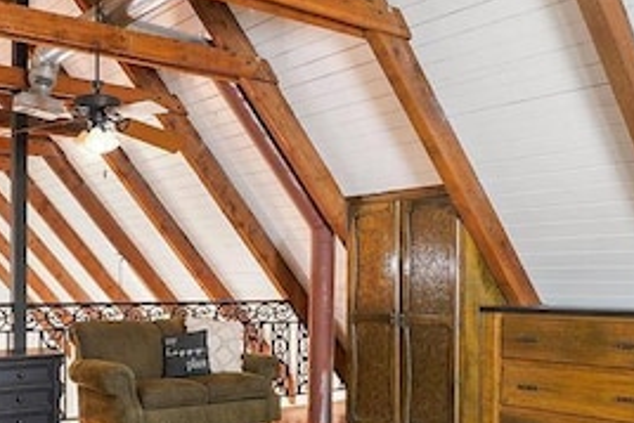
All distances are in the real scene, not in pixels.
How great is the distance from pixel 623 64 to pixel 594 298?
2033 millimetres

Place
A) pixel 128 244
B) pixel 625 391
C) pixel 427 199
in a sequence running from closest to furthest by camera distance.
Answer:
pixel 625 391
pixel 427 199
pixel 128 244

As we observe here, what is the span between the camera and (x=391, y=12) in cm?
457

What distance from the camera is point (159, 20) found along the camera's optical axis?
623 cm

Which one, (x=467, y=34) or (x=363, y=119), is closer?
(x=467, y=34)

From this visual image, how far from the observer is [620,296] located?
17.1 ft

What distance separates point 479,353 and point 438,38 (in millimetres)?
2099

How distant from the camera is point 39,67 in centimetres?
533

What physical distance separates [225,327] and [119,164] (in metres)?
2.36

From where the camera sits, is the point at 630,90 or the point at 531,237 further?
the point at 531,237

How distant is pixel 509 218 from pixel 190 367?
2.44 m

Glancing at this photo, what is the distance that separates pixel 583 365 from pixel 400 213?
5.17 feet

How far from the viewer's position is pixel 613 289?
204 inches

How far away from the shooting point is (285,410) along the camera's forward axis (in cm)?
709

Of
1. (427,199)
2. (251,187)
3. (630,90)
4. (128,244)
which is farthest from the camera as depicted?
(128,244)

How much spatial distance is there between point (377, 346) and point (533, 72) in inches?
91.7

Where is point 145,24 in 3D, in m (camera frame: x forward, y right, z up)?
(5.03, -1.13, 1.20)

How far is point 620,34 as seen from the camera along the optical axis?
12.4 feet

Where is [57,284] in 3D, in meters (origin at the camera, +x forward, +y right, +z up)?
(11.40, -4.01, -1.13)

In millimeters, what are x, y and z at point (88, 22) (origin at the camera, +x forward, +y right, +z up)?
(4737, -1418, 1159)

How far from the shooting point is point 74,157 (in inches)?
318

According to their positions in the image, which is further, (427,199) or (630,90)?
(427,199)

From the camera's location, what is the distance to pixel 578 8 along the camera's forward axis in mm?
3923
